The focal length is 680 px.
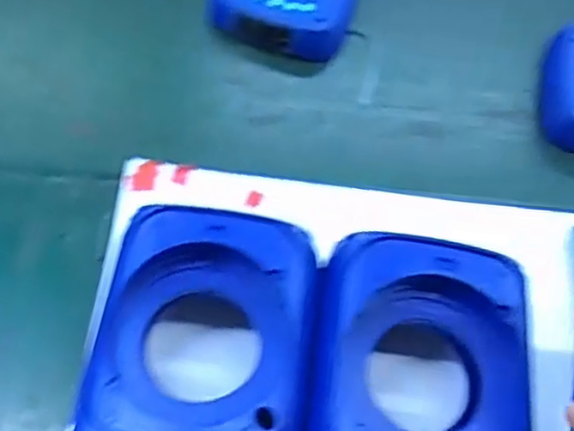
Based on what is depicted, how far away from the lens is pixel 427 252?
0.54 meters

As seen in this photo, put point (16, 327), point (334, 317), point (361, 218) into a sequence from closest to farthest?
point (334, 317)
point (16, 327)
point (361, 218)

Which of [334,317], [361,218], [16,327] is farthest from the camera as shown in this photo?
[361,218]

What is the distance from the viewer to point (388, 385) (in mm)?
603

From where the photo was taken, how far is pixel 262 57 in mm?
773

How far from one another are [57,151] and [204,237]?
26.6 cm

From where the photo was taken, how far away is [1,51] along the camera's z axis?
70.5 centimetres

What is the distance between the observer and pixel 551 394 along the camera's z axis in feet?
1.80

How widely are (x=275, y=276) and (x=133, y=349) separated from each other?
0.416 ft

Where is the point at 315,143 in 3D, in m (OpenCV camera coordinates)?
(0.031, -0.080, 0.765)

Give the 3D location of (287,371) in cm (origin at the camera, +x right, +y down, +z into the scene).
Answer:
(0.0, 11.8, 51.2)

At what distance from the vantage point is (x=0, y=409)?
0.56 m

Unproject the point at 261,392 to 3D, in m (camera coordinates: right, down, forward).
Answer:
(-0.019, 0.131, 0.496)

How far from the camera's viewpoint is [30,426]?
55.8 cm

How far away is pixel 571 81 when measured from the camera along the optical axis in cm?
75.2

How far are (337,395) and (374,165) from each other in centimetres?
33.3

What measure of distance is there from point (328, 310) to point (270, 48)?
0.35 meters

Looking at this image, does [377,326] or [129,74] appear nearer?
[377,326]

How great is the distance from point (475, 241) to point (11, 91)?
510 mm

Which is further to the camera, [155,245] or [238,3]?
[238,3]

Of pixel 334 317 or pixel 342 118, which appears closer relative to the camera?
pixel 334 317

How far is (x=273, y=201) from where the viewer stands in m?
0.69

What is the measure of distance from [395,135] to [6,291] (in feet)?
1.45
